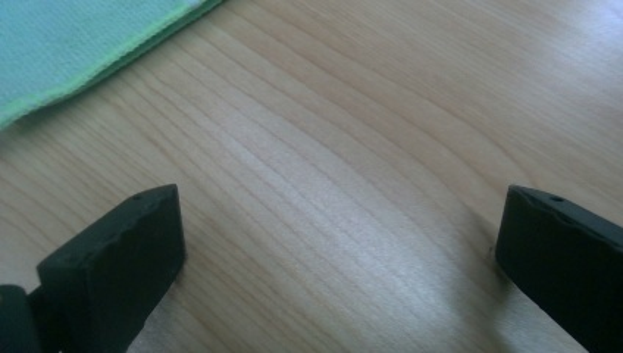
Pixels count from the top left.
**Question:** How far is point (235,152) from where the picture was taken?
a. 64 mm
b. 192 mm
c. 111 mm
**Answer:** c. 111 mm

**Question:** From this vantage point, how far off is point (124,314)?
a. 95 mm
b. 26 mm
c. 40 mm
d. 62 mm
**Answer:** d. 62 mm

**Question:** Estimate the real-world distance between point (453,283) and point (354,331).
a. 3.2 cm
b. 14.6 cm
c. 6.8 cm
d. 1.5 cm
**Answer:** a. 3.2 cm

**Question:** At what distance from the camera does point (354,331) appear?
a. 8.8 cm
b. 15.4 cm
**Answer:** a. 8.8 cm

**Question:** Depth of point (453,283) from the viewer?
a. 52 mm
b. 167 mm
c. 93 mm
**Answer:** c. 93 mm

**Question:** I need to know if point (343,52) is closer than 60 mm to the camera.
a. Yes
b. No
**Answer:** b. No

